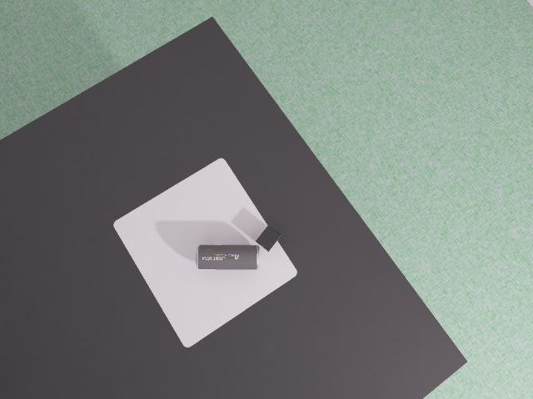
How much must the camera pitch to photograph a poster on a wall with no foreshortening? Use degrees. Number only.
79
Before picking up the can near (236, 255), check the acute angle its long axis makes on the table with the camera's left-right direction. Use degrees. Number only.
0
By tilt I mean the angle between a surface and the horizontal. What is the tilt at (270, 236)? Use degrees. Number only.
0
